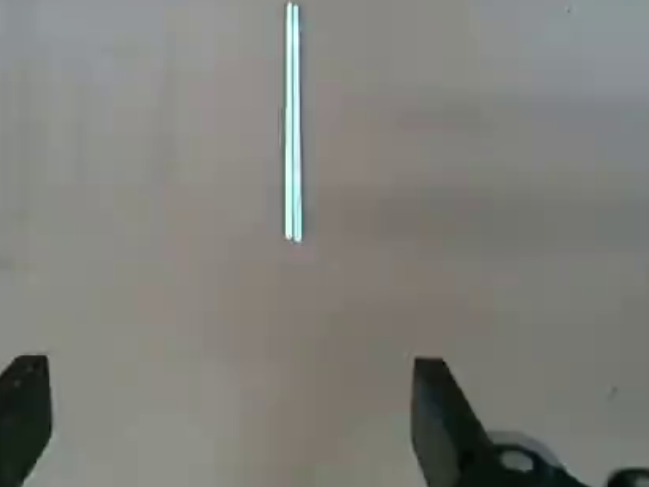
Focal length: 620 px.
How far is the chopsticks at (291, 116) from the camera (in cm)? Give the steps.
Actual span ≈ 23.2 cm
Opposite edges: (290, 2), (294, 241)
Span in pixels = √((294 − 290)² + (241 − 2)²) = 239 px
Distance = focal length × actual span / span in pixels = 620 × 23.2 / 239 = 60.2 cm
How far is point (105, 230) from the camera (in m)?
0.619
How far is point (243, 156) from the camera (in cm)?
60.3
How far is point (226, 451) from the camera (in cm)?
66.0
